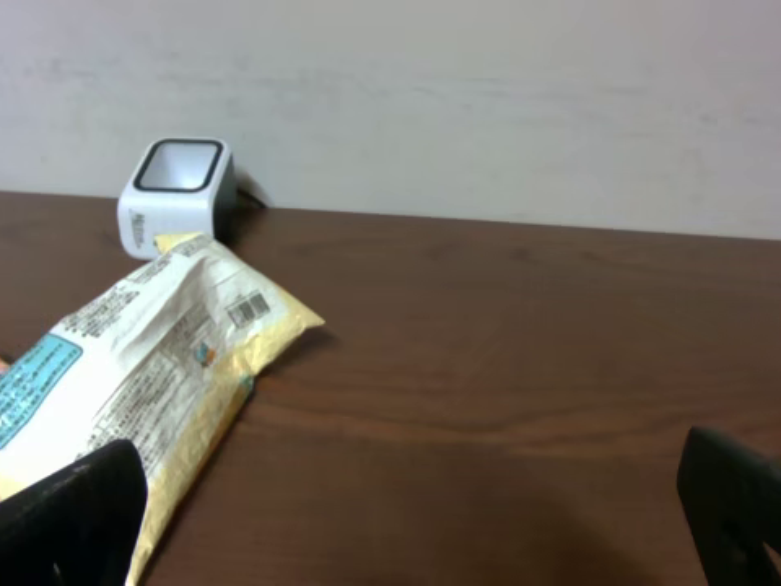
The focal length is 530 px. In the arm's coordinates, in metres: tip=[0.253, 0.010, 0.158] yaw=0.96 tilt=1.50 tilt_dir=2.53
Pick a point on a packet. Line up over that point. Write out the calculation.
Packet: pixel (142, 367)
Going straight down, the gripper lands: below the image
Error right in the image ≈ -0.134 m
Error up in the image ≈ 0.155 m
Image right, in the arm's axes = (cos(yaw), sin(yaw)) = (cos(0.96), sin(0.96)) = (0.574, 0.819)
Image up, in the arm's axes = (-sin(yaw), cos(yaw)) = (-0.819, 0.574)
Move = error right × image right + error up × image up = -0.134 × (0.574, 0.819) + 0.155 × (-0.819, 0.574) = (-0.204, -0.021) m
Target = tip + move = (0.253, 0.010) + (-0.204, -0.021) = (0.049, -0.011) m
Length of the move = √((-0.204)² + (-0.021)²) = 0.205 m
Already lined up (within 0.02 m)? 0.205 ≥ 0.02, so no
